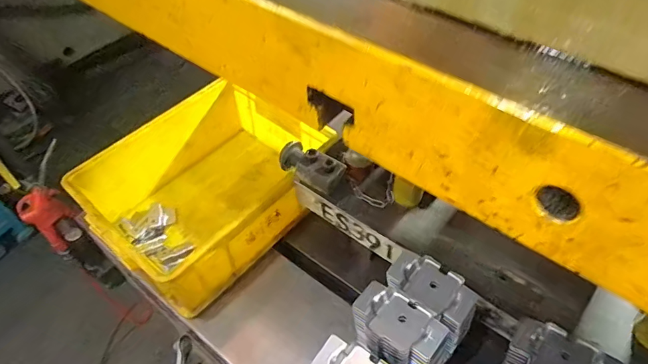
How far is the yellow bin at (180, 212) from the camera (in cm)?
71.6
